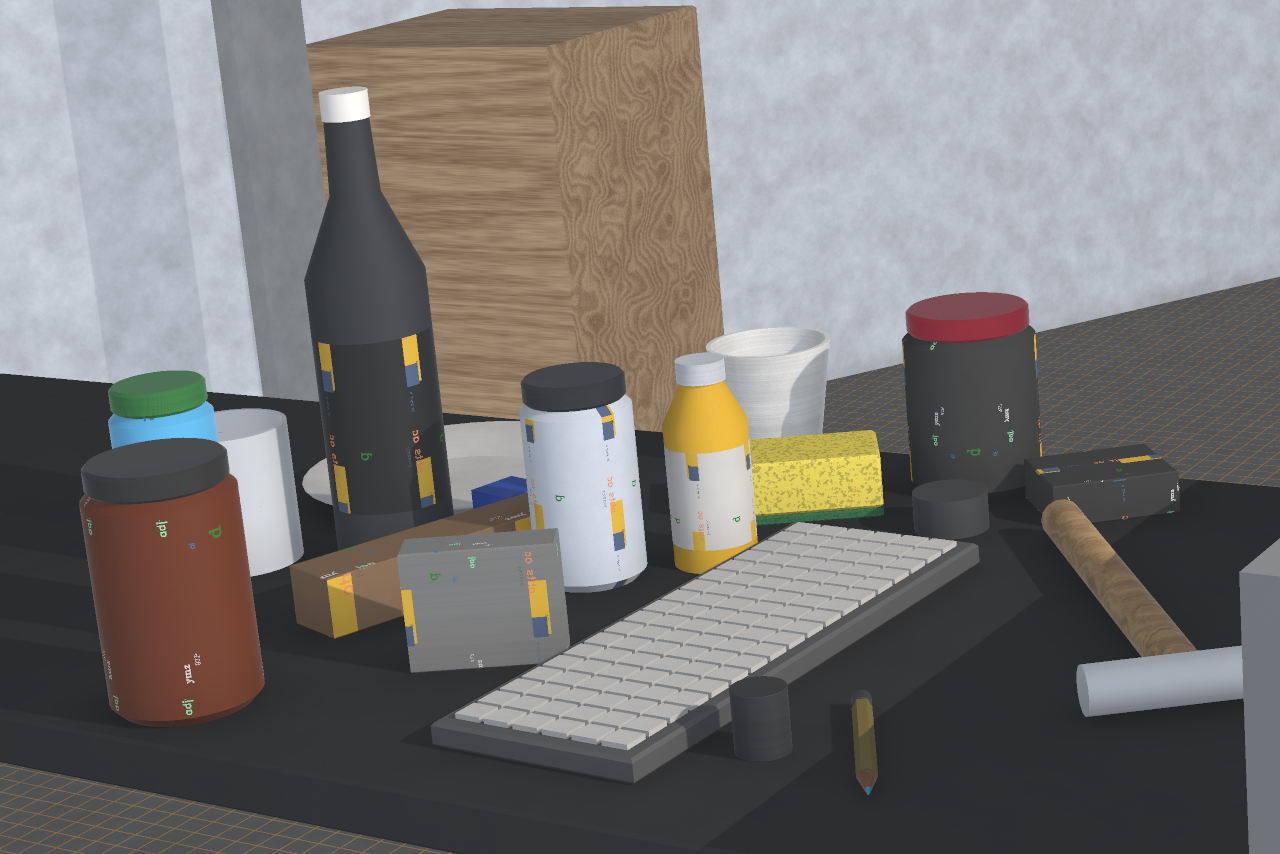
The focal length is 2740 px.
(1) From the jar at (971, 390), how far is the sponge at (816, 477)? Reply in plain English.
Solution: The Euclidean distance from the jar at (971, 390) to the sponge at (816, 477) measures 0.11 meters.
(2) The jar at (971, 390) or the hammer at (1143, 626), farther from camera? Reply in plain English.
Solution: Of the jar at (971, 390) and the hammer at (1143, 626), the more distant from the viewpoint is the jar.
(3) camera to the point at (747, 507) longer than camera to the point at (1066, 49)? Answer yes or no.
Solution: no
